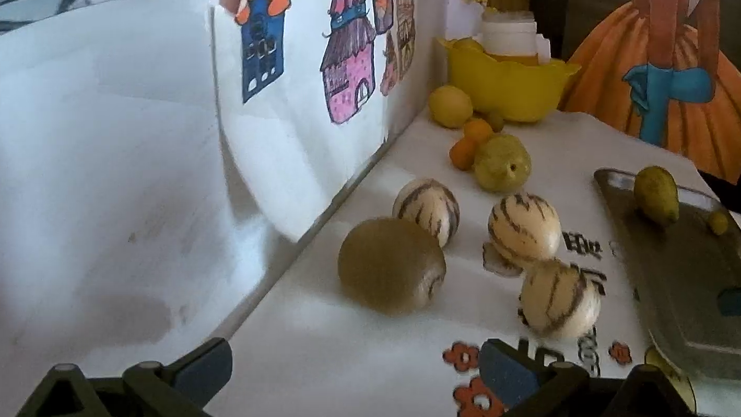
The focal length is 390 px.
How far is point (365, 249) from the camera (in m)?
0.210
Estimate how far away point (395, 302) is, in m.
0.204
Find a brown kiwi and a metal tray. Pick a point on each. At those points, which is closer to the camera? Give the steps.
Brown kiwi: pixel (391, 264), depth ~ 20.3 cm
Metal tray: pixel (681, 266), depth ~ 26.3 cm
Compare the depths: 20.3 < 26.3
Answer: brown kiwi
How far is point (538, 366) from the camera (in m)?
0.102
